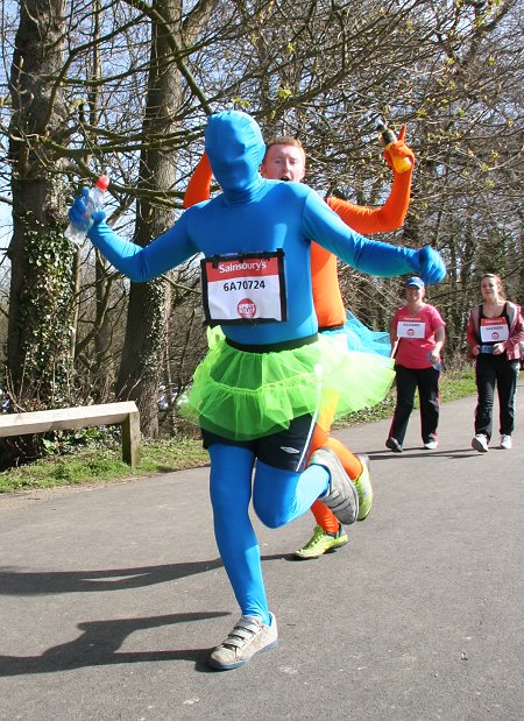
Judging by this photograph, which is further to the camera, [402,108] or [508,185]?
[508,185]

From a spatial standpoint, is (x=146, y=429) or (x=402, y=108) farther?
(x=146, y=429)

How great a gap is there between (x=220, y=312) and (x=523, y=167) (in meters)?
10.9

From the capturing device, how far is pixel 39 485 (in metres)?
7.12

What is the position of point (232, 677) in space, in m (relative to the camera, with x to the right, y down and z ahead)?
(-0.11, 1.20, 2.96)

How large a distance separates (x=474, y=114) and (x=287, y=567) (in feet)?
26.3

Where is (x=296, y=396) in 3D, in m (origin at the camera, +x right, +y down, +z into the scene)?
(0.15, 0.15, 3.35)

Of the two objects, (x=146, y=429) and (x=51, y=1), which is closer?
(x=51, y=1)

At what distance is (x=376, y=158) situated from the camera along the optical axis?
9.09m

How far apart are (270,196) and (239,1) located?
5722 mm

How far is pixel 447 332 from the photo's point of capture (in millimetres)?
24828

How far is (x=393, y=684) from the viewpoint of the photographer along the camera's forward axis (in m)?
2.84

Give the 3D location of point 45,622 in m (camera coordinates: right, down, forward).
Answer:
(-1.00, 1.21, 3.62)

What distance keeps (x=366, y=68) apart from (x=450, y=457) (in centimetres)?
425

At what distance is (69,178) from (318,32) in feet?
11.4

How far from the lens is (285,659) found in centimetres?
310

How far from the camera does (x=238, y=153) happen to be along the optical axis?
10.9 feet

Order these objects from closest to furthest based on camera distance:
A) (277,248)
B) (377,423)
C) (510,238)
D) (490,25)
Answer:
(277,248), (490,25), (377,423), (510,238)

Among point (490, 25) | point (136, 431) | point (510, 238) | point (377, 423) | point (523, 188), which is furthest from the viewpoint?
point (510, 238)

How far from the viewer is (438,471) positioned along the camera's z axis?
7094mm

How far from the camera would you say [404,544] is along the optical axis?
15.1 feet

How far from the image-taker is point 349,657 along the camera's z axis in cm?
308

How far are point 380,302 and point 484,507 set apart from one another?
11881mm
